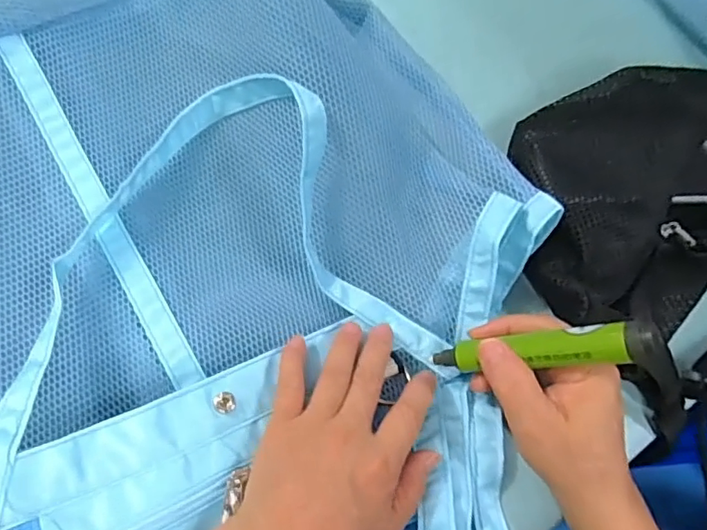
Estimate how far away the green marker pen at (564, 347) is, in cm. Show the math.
Edge pixels: (434, 354), (665, 345)
Physical span across the line of sight ≈ 12.3 cm
Apparent span = sqrt((665 - 434)^2 + (354 - 345)^2) = 231 px
Focal length ≈ 540 px
Depth = focal length * physical span / apparent span = 540 * 12.3 / 231 = 28.8 cm
